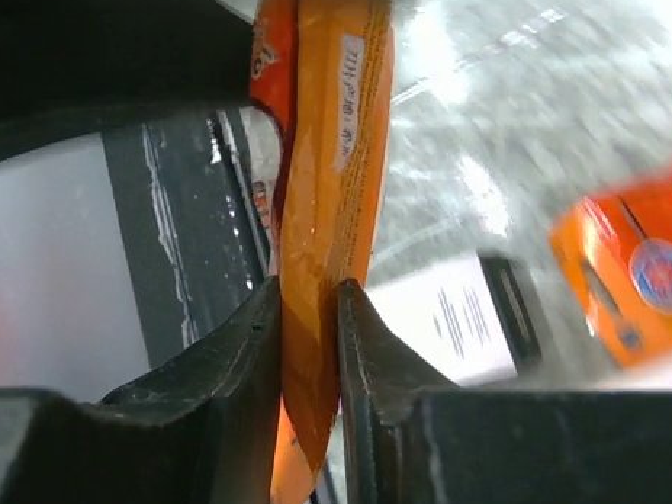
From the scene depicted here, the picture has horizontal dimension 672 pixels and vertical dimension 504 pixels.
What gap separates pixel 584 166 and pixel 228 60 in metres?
0.195

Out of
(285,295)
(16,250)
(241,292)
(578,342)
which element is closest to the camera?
(285,295)

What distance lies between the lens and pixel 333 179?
0.430 ft

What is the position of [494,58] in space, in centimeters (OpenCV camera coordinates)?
(8.4, -10.3, 29.8)

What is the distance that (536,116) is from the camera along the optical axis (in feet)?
0.937

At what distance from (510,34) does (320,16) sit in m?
0.199

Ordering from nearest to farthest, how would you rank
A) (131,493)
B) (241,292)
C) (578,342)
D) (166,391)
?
(131,493) < (166,391) < (578,342) < (241,292)

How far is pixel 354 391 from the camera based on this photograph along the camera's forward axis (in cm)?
8.1

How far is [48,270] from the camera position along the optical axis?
0.525m

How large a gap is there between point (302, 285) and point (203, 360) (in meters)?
0.041

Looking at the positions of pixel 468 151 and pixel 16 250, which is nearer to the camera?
pixel 468 151

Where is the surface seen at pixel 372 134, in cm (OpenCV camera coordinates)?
(0.9, -3.0, 14.3)

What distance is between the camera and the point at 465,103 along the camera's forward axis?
30.7cm

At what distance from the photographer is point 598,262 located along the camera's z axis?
9.97 inches

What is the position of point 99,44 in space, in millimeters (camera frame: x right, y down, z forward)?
(-55, -48, 128)

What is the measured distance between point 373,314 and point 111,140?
0.422 metres

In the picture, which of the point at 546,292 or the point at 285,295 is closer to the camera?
the point at 285,295

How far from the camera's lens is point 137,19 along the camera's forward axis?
13.5 cm

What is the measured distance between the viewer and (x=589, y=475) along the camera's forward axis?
1.24 inches

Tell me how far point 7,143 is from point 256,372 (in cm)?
7.6

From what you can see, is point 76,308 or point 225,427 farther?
point 76,308

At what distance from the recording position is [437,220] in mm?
315

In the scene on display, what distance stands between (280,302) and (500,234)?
198 millimetres
